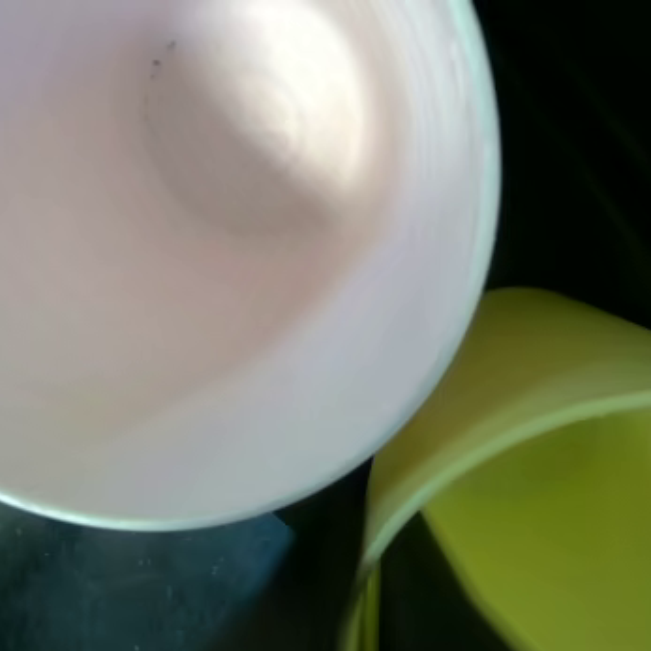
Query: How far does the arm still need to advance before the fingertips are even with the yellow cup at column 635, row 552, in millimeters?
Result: 34 mm
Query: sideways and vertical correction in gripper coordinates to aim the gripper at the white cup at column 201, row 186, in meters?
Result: Left: 0.033 m and up: 0.045 m
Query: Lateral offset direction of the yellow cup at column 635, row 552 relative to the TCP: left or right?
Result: Right
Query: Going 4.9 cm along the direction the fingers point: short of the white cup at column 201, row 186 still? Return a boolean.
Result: True
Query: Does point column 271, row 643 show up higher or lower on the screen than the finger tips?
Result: Lower
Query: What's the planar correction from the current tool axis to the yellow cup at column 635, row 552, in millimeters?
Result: Right: 66 mm and down: 28 mm
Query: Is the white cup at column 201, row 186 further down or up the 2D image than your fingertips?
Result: Up
